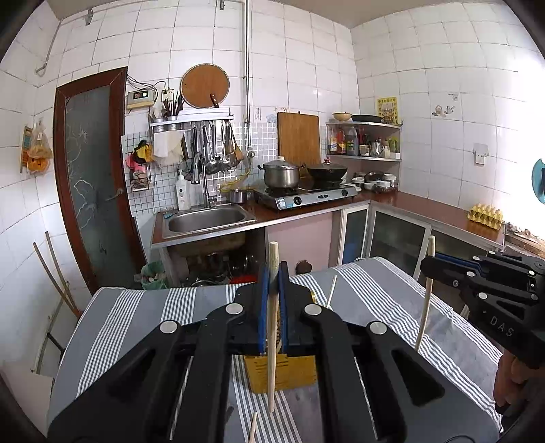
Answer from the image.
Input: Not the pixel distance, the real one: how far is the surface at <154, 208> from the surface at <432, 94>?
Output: 248.2 centimeters.
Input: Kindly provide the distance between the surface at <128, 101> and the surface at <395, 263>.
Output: 230.2 centimeters.
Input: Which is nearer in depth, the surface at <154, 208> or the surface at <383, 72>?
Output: The surface at <154, 208>.
